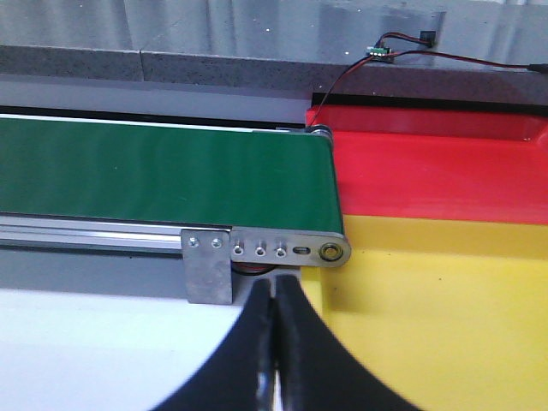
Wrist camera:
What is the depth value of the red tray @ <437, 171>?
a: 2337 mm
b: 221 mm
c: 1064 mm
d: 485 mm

d

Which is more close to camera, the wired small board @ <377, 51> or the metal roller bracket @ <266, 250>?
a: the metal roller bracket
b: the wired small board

a

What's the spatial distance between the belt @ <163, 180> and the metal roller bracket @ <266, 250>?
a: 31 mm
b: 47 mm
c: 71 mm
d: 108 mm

d

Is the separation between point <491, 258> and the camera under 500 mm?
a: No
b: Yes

b

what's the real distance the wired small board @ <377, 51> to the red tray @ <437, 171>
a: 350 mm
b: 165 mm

b

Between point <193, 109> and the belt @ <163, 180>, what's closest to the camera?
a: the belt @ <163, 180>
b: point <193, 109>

a

